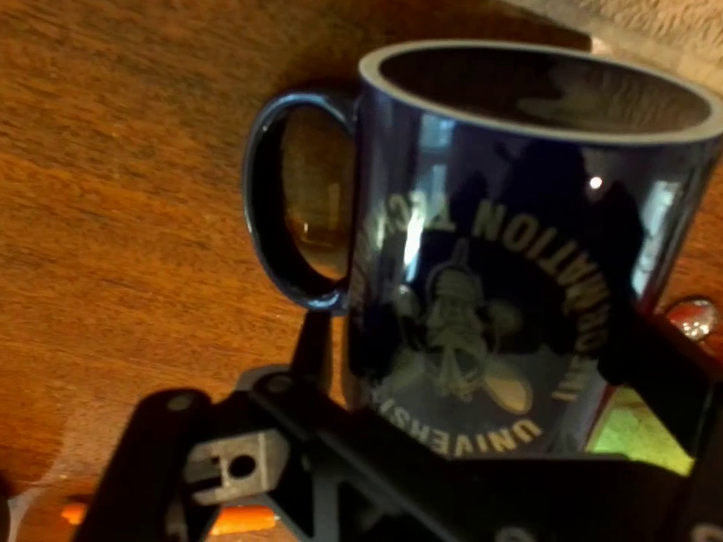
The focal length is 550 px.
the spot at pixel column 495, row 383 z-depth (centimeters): 12.5
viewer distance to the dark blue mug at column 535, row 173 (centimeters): 9.8
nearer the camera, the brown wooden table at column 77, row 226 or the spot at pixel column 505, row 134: spot at pixel column 505, row 134
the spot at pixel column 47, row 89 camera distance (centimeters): 16.7
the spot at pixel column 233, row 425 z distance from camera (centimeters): 11.1
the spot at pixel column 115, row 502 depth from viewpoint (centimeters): 8.4
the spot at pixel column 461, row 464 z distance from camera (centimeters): 9.1
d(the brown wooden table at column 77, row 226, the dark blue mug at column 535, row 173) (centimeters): 16.0
